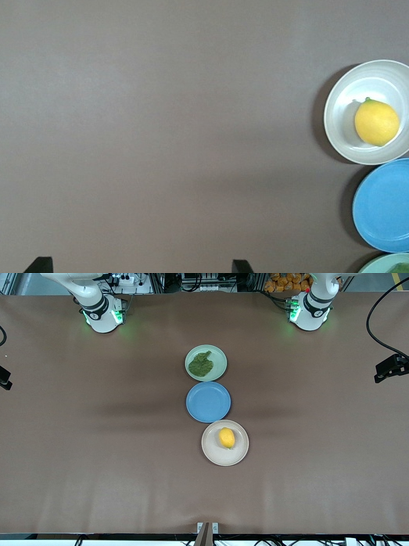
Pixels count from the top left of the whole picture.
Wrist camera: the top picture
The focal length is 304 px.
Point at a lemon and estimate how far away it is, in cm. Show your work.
Pixel: (376, 123)
Edges: (370, 144), (382, 102)
Span in the image = √((382 − 370)² + (144 − 102)²) = 44 px
True span ≈ 7.7 cm
Distance from the camera = focal length × true span / span in the image = 304 × 7.7 / 44 = 53.2 cm
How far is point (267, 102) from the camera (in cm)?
59.5
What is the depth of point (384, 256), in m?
0.627
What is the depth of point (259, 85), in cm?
59.0
